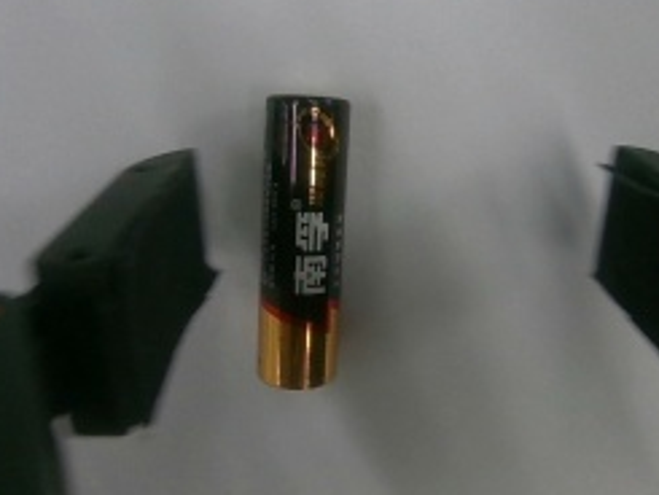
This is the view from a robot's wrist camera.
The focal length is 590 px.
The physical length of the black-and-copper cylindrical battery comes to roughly five centimetres.
